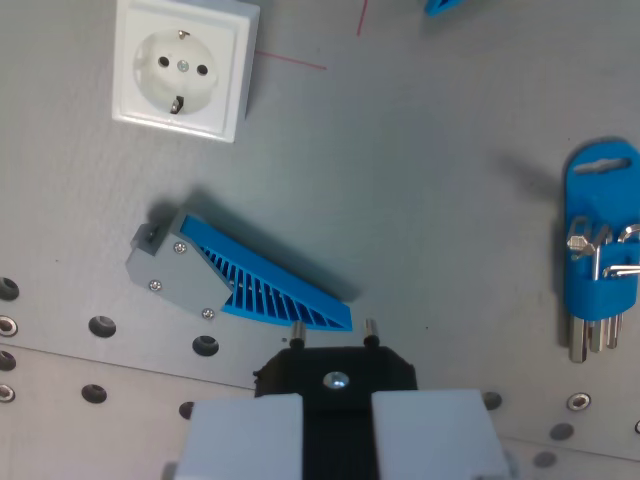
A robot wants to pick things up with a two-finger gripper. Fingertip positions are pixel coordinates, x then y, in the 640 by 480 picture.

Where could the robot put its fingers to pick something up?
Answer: [[194, 319], [271, 224]]

